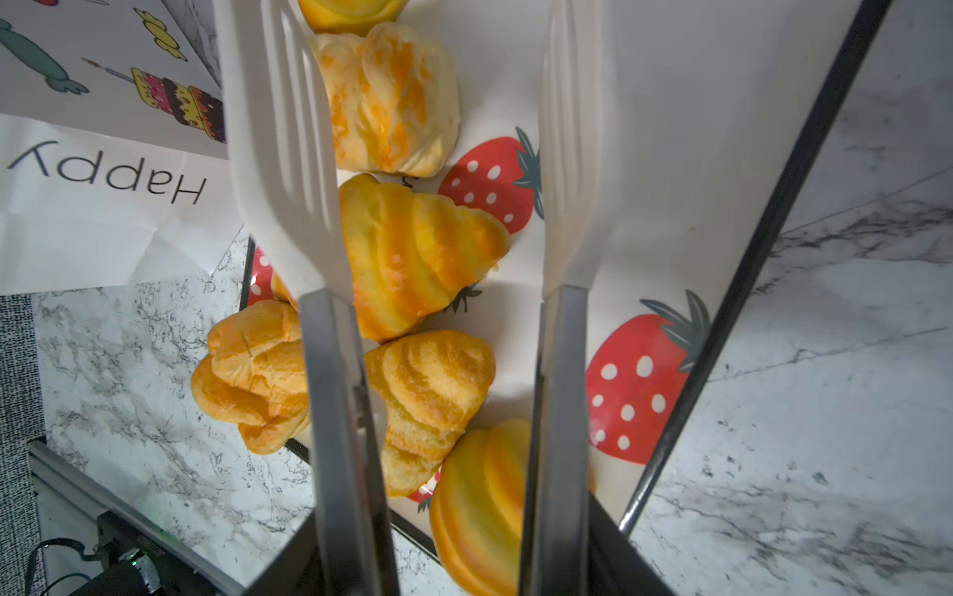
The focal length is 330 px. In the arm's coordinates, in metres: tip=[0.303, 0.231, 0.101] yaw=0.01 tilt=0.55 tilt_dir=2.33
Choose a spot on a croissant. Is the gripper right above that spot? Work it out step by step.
Croissant: at (425, 247)
Spot straight below the gripper: (539, 383)
Offset right in the image: about -0.046 m
Offset up in the image: about 0.064 m
Image right, in the arm's axes = (cos(yaw), sin(yaw)) = (cos(0.01), sin(0.01)) = (1.000, 0.010)
Image up, in the arm's axes = (-sin(yaw), cos(yaw)) = (-0.010, 1.000)
Move = offset right * image right + offset up * image up = -0.046 * (1.000, 0.010) + 0.064 * (-0.010, 1.000) = (-0.047, 0.064) m
Goal = tip + move = (0.303, 0.231) + (-0.047, 0.064) = (0.256, 0.295) m
Distance to move = sqrt((-0.047)^2 + 0.064^2) = 0.079 m
Lined up (within 0.02 m)? 0.079 >= 0.02, so no
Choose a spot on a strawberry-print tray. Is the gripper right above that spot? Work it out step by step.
Strawberry-print tray: at (710, 143)
Spot straight below the gripper: (539, 383)
Offset right in the image: about 0.067 m
Offset up in the image: about 0.103 m
Image right, in the arm's axes = (cos(yaw), sin(yaw)) = (cos(0.01), sin(0.01)) = (1.000, 0.010)
Image up, in the arm's axes = (-sin(yaw), cos(yaw)) = (-0.010, 1.000)
Move = offset right * image right + offset up * image up = 0.067 * (1.000, 0.010) + 0.103 * (-0.010, 1.000) = (0.066, 0.104) m
Goal = tip + move = (0.303, 0.231) + (0.066, 0.104) = (0.369, 0.335) m
Distance to move = sqrt(0.066^2 + 0.104^2) = 0.123 m
Lined up (within 0.02 m)? 0.123 >= 0.02, so no
